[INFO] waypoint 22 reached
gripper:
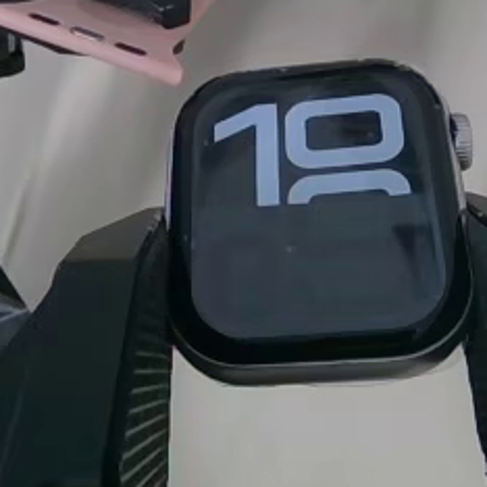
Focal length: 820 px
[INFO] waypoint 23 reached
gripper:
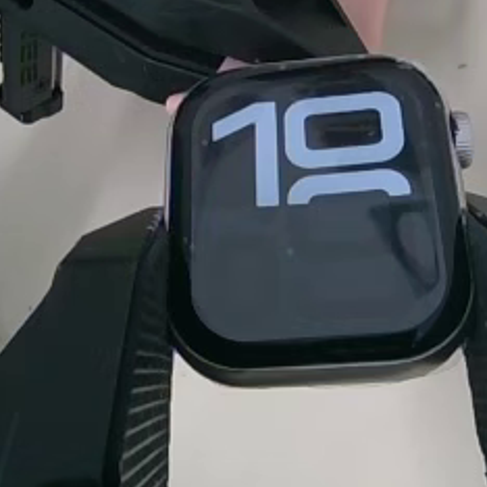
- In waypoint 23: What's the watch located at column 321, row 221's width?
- 3.3 cm
